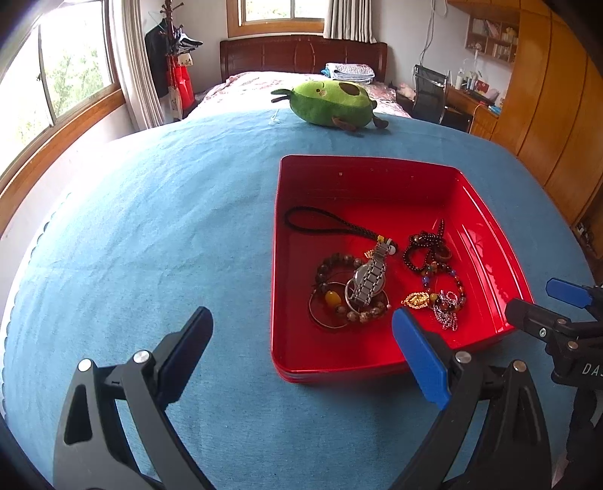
> What's the camera depth reading for the spot at pixel (416, 300)? (in centimeters) A rough figure will do. Answer in JSON.
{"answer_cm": 21}
> Check if the point at (206, 301) is closer to camera than the blue cloth at pixel (150, 234). Answer in JSON.
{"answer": true}
> How far off is the point at (373, 273) from whoever took this picture? (in centimeters) A rough figure will do. Answer in JSON.
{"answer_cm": 21}
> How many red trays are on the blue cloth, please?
One
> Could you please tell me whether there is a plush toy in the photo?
Yes, there is.
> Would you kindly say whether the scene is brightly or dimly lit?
Brightly lit, with daylight
> I need to know: is the silver metal watch at pixel (371, 277) over 40 centimetres from the camera? Answer in JSON.
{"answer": false}
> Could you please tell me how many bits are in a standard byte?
Eight bits
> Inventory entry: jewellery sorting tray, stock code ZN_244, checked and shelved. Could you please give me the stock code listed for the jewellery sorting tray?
The stock code listed is ZN_244.
